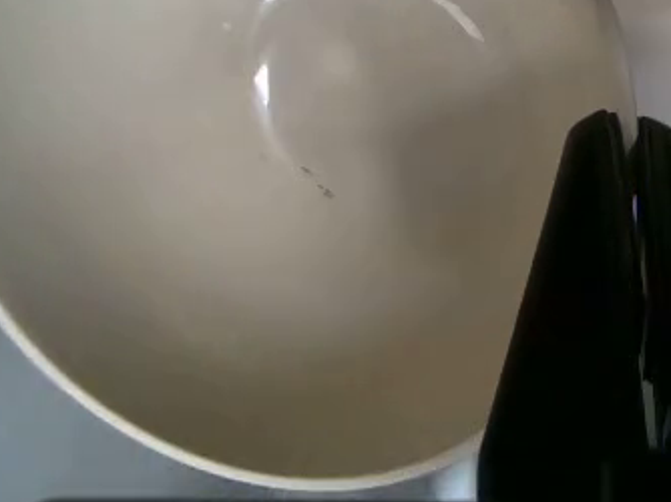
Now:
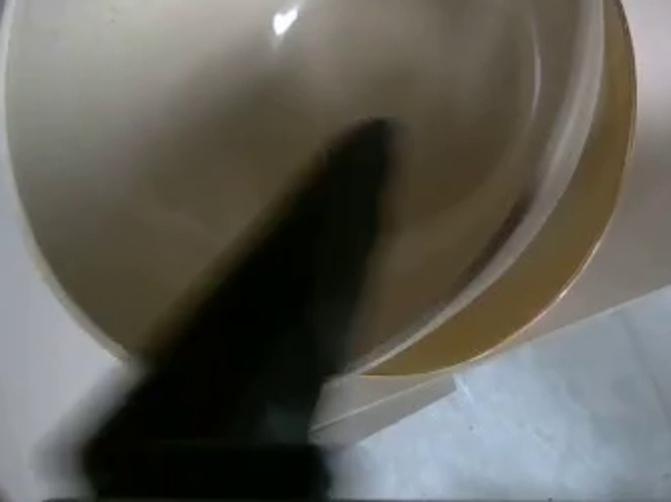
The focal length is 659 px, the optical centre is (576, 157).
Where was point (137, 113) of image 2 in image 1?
out of view
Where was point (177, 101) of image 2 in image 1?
out of view
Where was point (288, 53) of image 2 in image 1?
out of view
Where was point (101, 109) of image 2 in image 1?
out of view
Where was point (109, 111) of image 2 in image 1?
out of view
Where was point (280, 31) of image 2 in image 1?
out of view
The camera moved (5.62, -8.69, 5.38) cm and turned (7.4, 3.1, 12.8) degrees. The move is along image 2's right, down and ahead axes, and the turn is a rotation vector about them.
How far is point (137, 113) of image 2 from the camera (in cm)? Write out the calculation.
Match in image 1: out of view, so can't triangulate
Depth ≈ 16.5 cm
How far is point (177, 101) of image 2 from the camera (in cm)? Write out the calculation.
Match in image 1: out of view, so can't triangulate
Depth ≈ 17.0 cm
